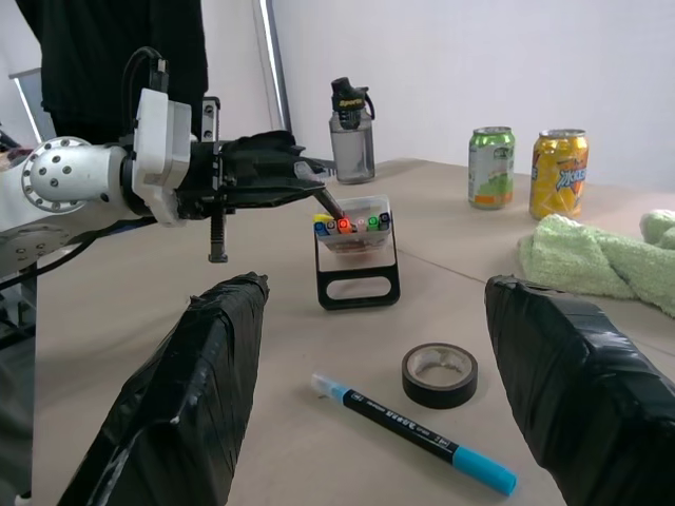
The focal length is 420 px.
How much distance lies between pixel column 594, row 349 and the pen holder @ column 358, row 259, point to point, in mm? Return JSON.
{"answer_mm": 342}

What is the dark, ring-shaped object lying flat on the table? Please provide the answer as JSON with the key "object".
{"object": "roll of tape"}

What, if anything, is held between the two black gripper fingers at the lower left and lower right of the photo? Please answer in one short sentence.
The gripper is not holding anything.

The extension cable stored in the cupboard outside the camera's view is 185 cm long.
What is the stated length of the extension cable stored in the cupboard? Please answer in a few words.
185 cm

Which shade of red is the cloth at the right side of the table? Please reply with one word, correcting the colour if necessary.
Green

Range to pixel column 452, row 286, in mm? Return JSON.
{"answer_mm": 406}

